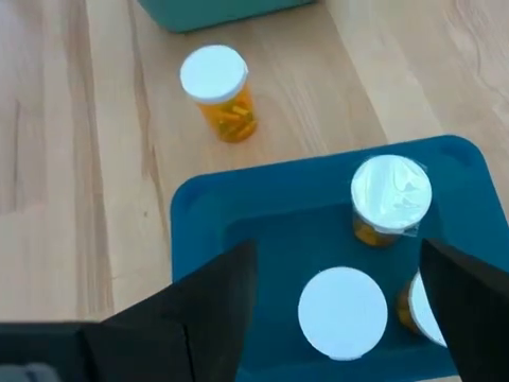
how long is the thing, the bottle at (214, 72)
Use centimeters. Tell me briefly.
Approximately 7.3 centimetres.
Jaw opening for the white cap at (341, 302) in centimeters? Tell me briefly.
Around 4.3 centimetres, I'd say.
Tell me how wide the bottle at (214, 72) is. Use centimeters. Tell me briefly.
Close to 4.1 centimetres.
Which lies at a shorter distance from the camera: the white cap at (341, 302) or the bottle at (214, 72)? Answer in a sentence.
The nearer one is the white cap.
